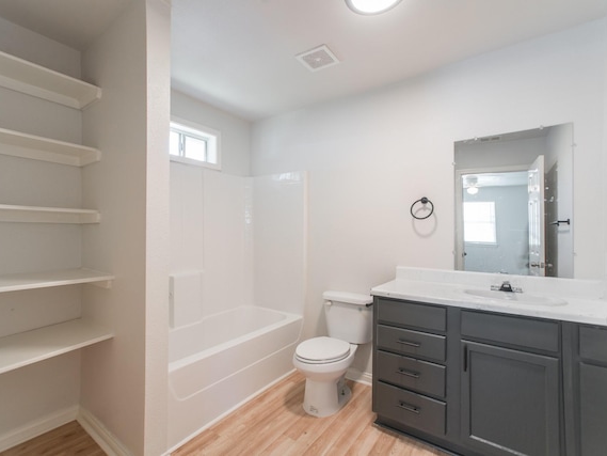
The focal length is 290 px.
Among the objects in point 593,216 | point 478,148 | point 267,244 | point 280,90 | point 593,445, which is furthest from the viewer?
point 267,244

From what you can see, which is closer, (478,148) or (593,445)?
(593,445)

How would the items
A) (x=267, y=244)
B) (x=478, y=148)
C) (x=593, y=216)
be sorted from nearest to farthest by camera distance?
1. (x=593, y=216)
2. (x=478, y=148)
3. (x=267, y=244)

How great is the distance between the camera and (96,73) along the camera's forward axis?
1.90 metres

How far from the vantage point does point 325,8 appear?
1628 millimetres

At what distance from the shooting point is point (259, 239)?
10.6 ft

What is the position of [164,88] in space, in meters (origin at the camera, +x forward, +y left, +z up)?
(1.60, 0.76, 0.77)

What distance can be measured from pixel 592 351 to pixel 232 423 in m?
2.08

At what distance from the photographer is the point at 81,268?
6.62 feet

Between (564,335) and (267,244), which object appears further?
(267,244)

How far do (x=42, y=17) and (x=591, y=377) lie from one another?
3.46 m

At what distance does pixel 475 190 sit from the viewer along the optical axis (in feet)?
7.14

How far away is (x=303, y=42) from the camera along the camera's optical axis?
1923 mm

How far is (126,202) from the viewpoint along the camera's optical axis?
1.66 metres

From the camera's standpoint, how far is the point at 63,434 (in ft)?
6.04

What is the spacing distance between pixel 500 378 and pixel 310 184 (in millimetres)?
2039

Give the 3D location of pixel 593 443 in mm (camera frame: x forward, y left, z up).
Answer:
(1391, -1333, -991)

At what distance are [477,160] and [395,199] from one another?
24.7 inches

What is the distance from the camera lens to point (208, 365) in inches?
78.3

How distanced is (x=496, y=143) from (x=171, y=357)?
301 centimetres

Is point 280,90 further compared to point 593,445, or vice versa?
point 280,90

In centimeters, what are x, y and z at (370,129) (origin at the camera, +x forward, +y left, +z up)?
(257, -58, 85)

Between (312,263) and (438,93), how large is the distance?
1.77m
